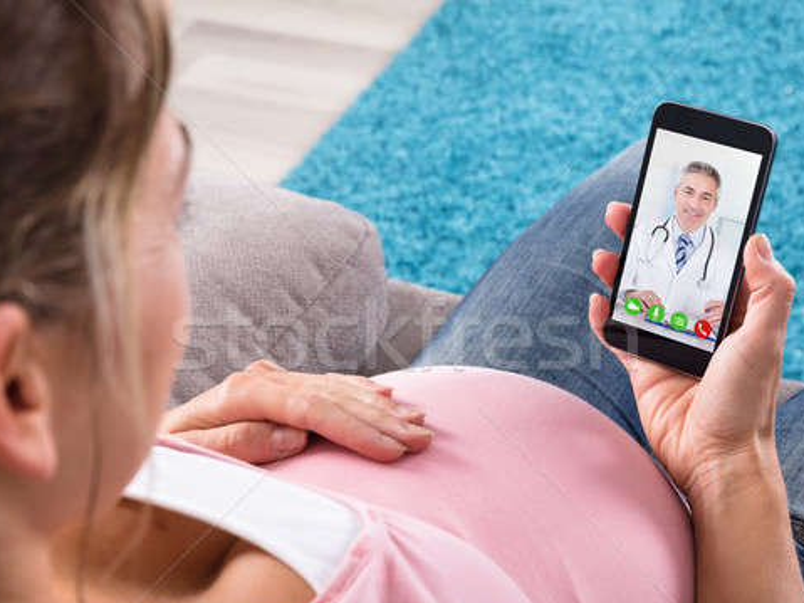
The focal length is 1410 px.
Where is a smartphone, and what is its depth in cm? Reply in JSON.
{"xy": [689, 234], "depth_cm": 71.8}
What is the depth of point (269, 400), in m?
0.660
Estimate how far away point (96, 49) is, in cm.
44.3
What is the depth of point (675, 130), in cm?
71.6
